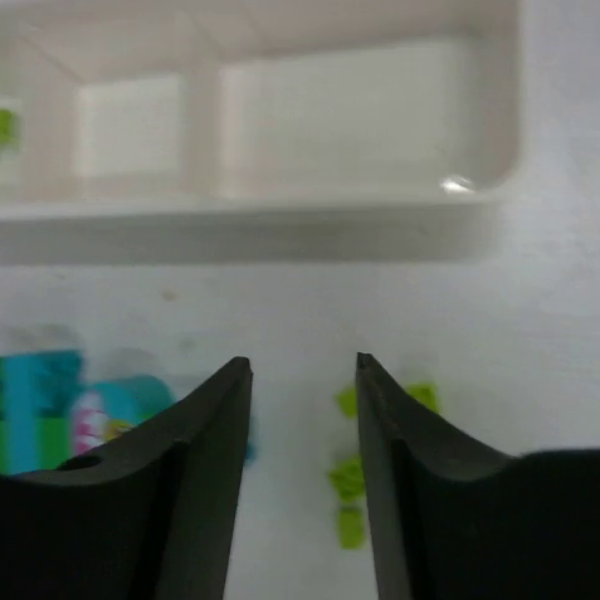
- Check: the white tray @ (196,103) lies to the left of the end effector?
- yes
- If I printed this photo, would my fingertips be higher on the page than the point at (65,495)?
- yes
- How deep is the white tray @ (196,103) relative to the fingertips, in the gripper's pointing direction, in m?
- 0.138 m
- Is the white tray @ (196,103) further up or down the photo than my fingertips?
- up
